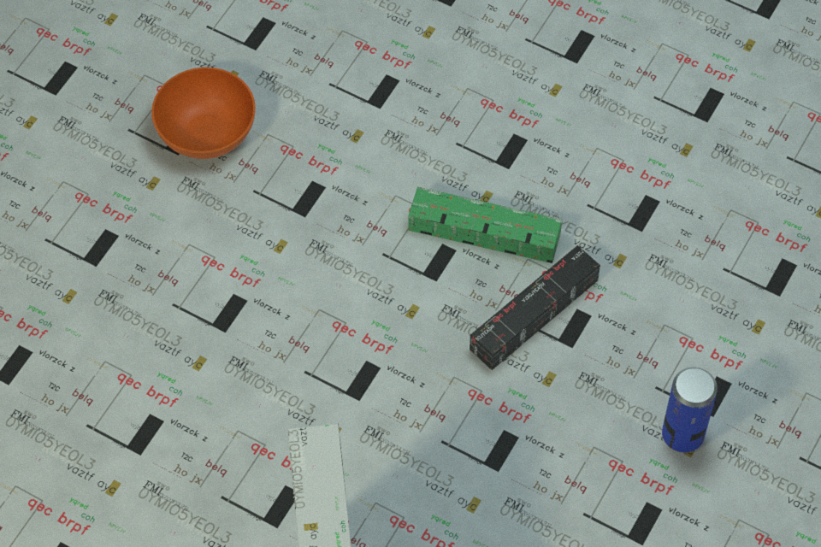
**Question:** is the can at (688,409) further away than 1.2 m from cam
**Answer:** Yes

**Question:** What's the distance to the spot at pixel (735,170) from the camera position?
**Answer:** 2.84 m

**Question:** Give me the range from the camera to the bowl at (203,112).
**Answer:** 2.88 m

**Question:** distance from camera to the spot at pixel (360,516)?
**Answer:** 2.60 m

